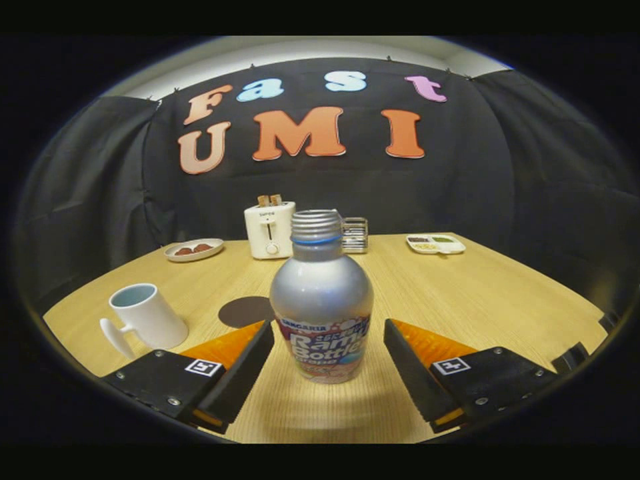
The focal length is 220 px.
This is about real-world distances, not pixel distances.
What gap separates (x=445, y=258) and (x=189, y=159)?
111.9 centimetres

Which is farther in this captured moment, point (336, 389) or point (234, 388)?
point (336, 389)

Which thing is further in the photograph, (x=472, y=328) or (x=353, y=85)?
(x=353, y=85)

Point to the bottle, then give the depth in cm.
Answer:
[321,300], 11.5 cm

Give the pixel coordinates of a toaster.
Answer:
[269,229]

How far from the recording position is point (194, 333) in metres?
0.24

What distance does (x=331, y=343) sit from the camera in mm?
125

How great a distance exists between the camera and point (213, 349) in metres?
0.09

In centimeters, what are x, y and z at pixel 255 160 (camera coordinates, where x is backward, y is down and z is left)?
(-79.8, -37.6, 26.5)

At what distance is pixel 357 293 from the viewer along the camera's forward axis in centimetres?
12.2

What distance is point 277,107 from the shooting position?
0.72 metres

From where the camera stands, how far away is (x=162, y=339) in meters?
0.17

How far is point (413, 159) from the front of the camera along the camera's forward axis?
2.482ft

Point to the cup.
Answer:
(147, 316)

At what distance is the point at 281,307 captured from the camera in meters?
0.12

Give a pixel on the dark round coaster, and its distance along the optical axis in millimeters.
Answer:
[243,311], 312 millimeters

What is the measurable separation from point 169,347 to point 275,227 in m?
0.41

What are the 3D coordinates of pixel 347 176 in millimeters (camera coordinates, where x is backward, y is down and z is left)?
(-798, -284, -107)

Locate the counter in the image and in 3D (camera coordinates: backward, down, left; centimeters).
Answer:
(491, 293), at (-29.0, 11.3, -31.7)

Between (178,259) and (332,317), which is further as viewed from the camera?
(178,259)

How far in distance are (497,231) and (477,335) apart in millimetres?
935

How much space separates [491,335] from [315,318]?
0.838 ft
